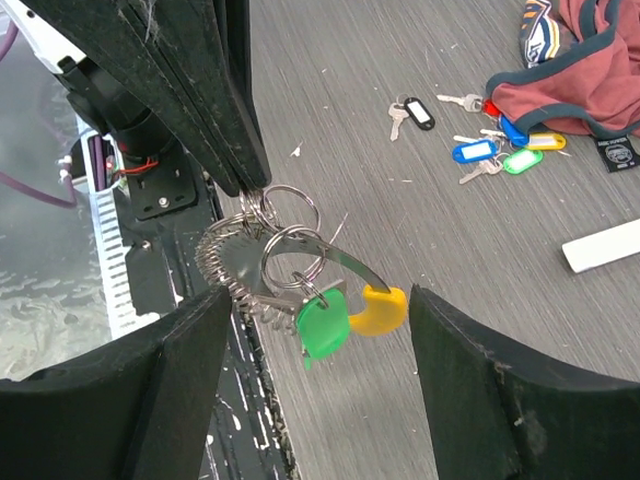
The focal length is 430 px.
Pixel (485,305) lies at roughly 41.1 centimetres from the camera.
Pixel (600,317) lies at roughly 39.9 centimetres from the camera.
Pixel (484,153) lies at roughly 46.9 centimetres from the camera.
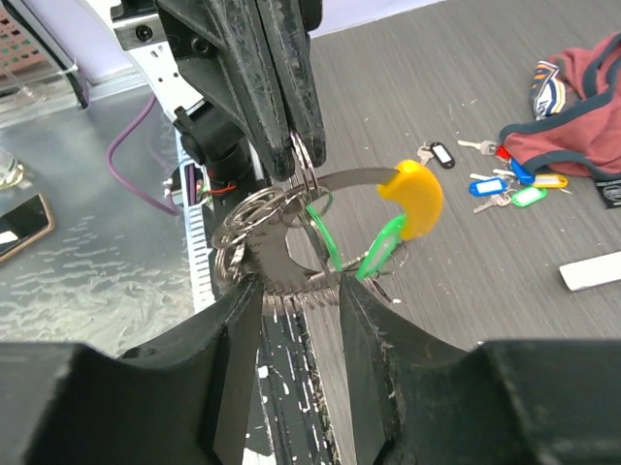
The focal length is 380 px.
Pixel (318,359) lies at roughly 45.1 centimetres from the camera.
Pixel (183,202) lies at roughly 57.7 centimetres from the camera.
Pixel (139,164) lies at roughly 62.4 centimetres from the camera.
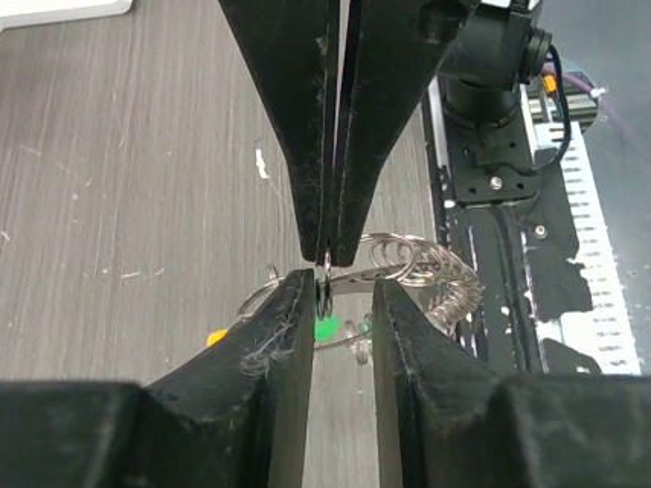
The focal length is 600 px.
Pixel (540,304) lies at roughly 46.0 centimetres from the camera.
Pixel (281,407) lies at roughly 7.9 centimetres from the camera.
Pixel (66,299) lies at roughly 52.8 centimetres from the camera.
